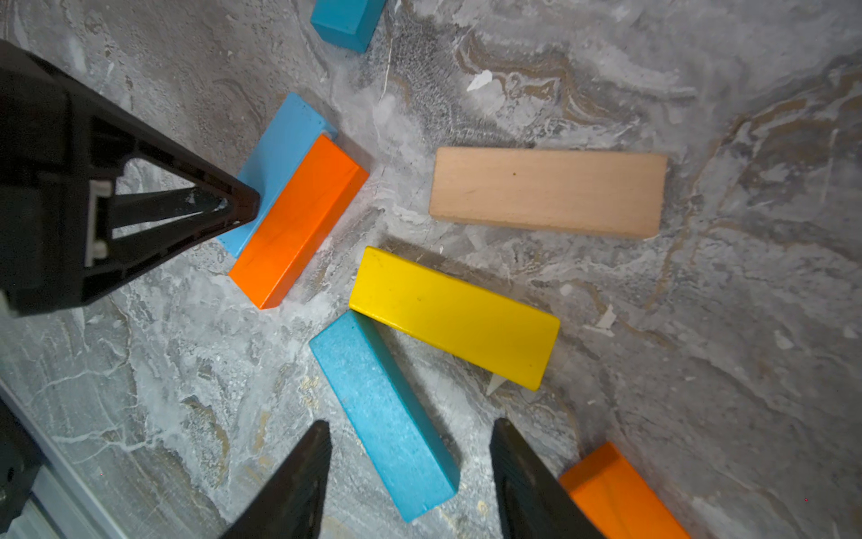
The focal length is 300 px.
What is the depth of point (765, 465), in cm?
11.5
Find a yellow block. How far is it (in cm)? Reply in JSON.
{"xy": [477, 324], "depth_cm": 13.1}
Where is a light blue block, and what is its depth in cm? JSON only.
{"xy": [411, 457], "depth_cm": 13.6}
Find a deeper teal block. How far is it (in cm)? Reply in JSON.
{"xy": [342, 19], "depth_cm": 15.4}
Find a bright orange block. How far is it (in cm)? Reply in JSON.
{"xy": [327, 180], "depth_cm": 15.4}
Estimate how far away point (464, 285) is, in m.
0.133
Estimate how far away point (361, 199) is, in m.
0.163
